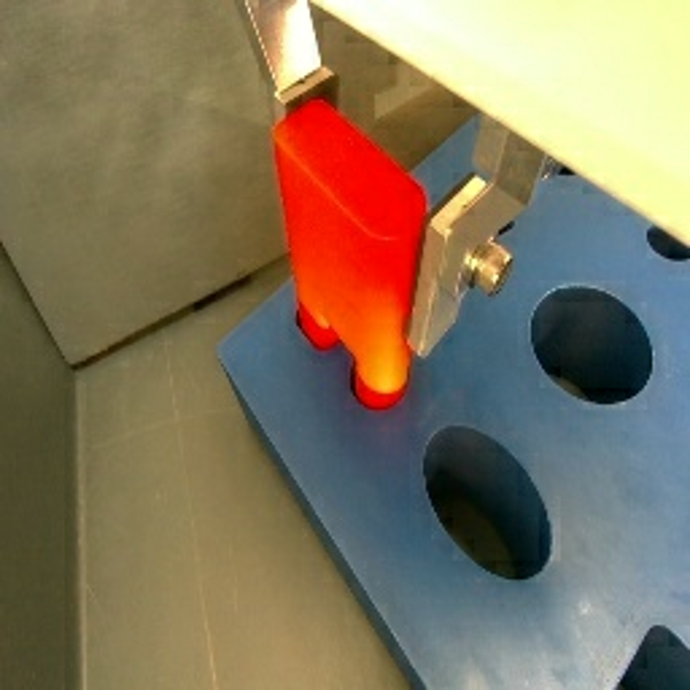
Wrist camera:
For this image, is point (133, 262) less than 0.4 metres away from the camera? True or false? True
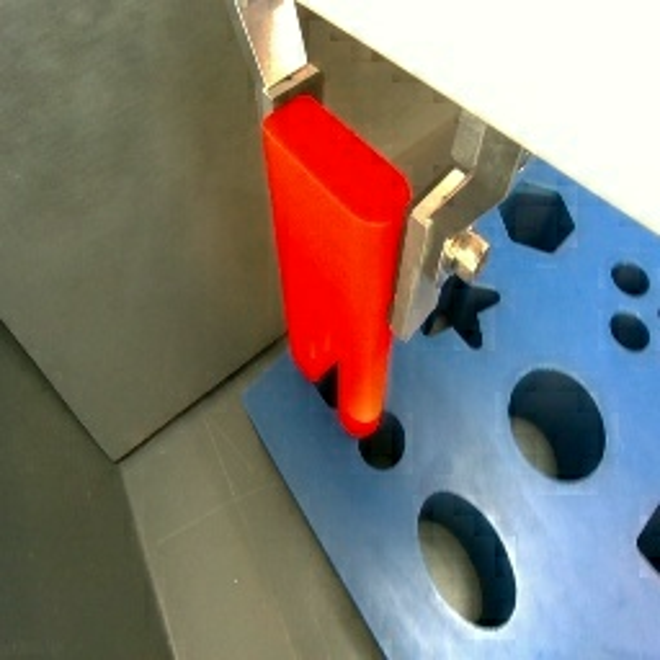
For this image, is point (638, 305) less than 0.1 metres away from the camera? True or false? False
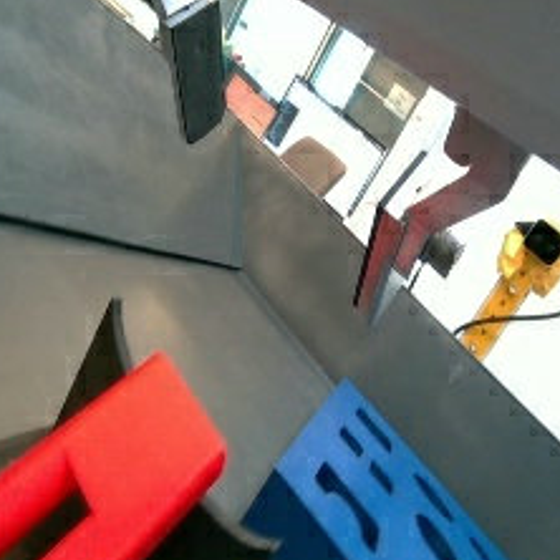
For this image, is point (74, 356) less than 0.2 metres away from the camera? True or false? False
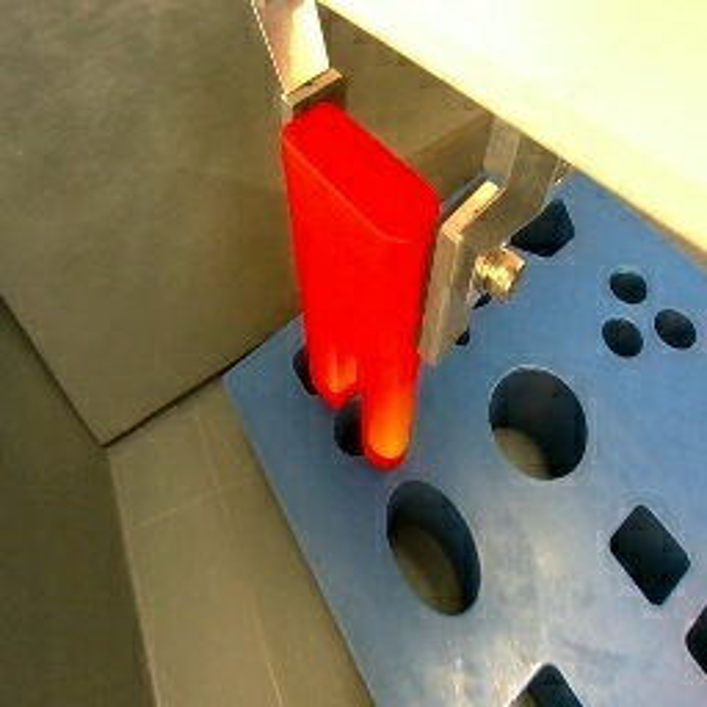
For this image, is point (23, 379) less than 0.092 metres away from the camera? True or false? False
